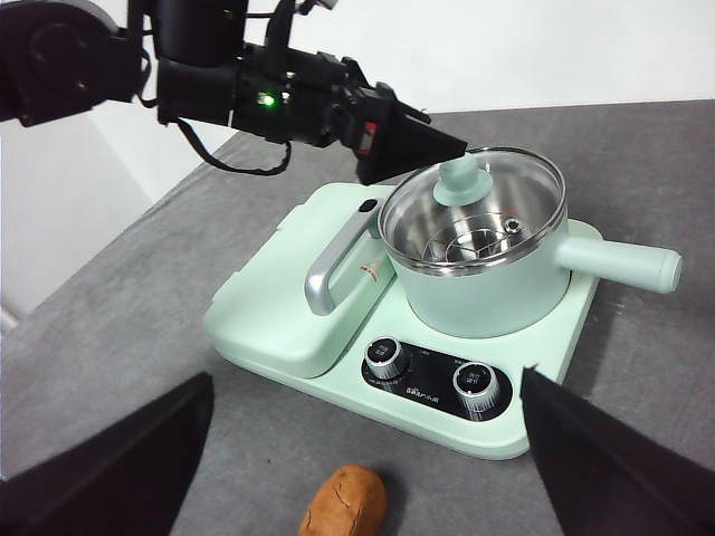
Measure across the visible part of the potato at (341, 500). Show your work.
True size ≈ 5.9 cm
Endpoints: (312, 500), (387, 500)
Apparent size = 387 - 312 = 75 px
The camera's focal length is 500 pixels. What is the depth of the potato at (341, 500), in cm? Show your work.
Depth = focal length · true size / apparent size = 500 · 5.9 / 75 = 39.3 cm
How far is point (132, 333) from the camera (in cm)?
70.1
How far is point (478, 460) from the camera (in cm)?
41.8
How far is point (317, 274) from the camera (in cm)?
46.0
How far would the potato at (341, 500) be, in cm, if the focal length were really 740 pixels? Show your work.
Depth = focal length · true size / apparent size = 740 · 5.9 / 75 = 58.2 cm
